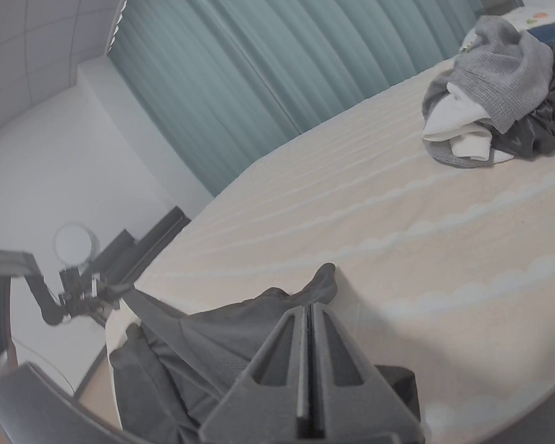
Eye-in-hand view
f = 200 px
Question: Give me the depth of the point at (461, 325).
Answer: 9.2 cm or so.

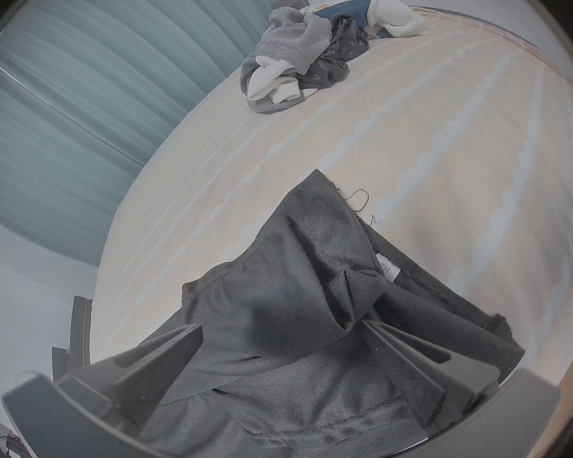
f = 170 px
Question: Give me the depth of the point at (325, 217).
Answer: 13.3 cm or so.

